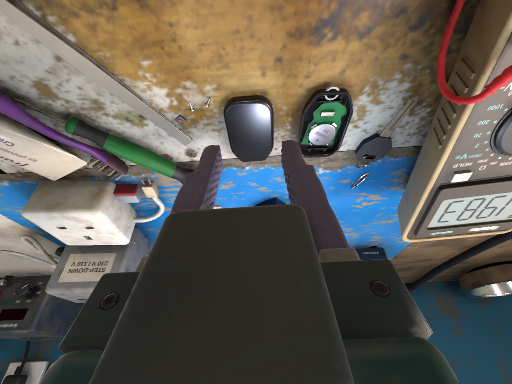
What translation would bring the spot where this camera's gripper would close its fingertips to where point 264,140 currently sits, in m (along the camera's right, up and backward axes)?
(0.010, 0.011, -0.008)

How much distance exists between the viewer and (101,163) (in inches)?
7.32

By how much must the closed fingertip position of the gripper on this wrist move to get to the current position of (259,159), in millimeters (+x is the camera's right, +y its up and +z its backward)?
(6, -1, -24)

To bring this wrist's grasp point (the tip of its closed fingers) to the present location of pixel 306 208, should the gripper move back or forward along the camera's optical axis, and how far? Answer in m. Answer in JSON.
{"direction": "back", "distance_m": 0.067}

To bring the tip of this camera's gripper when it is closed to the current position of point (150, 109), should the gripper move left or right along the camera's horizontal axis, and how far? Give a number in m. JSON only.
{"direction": "left", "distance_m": 0.067}

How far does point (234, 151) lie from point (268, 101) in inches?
1.90

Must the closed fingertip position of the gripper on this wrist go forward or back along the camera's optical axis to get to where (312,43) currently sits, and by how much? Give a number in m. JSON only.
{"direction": "back", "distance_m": 0.038}

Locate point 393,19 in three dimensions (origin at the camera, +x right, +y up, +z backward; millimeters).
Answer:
(71, 90, -121)

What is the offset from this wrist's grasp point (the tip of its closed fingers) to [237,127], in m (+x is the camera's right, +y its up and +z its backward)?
(-0.010, 0.018, 0.003)

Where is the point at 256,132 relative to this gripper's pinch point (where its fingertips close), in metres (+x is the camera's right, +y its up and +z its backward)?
(0.004, 0.015, -0.001)

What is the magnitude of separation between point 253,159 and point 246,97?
0.05 meters

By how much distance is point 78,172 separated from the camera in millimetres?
208

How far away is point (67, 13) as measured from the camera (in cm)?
11.4

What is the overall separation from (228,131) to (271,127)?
3.1 centimetres

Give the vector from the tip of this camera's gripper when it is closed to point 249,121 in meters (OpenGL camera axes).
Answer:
(-0.001, 0.021, 0.007)

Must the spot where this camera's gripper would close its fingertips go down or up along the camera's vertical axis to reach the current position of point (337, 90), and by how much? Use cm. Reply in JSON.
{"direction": "up", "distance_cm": 3.6}

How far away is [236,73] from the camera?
0.14m

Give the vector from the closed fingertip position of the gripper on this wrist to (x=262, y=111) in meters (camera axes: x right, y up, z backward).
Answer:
(0.008, 0.026, 0.013)

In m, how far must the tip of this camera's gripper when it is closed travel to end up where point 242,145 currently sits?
0.01

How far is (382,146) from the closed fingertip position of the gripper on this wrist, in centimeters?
10.7
